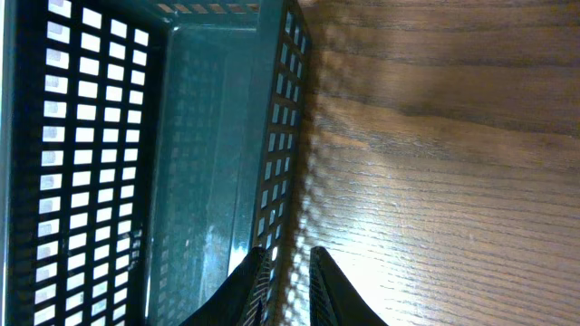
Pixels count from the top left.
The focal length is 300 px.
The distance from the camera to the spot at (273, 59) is 4 inches.
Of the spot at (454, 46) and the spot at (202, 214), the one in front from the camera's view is the spot at (454, 46).
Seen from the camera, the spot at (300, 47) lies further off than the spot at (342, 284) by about 3 inches.
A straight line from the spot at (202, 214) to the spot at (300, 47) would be 5 inches long.
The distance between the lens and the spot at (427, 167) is 6 inches.
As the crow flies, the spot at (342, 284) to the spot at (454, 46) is 5 inches.
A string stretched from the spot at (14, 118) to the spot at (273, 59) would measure 5 inches.
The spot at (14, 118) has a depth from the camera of 5 inches.
